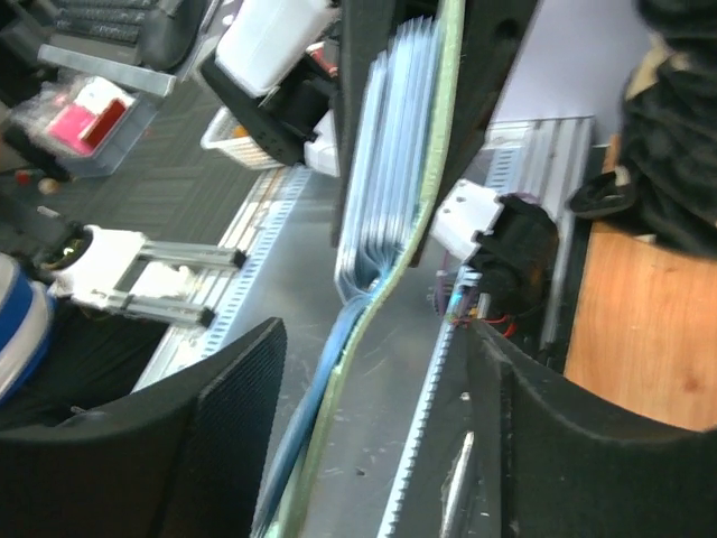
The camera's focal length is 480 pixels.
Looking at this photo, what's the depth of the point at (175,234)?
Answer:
252.2 cm
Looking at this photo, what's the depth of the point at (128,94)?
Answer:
343.3 cm
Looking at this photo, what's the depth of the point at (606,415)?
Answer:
7.3 cm
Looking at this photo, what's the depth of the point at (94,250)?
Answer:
89.0 cm
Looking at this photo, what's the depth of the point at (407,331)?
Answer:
60.6 cm
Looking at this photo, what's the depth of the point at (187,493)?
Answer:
7.9 cm
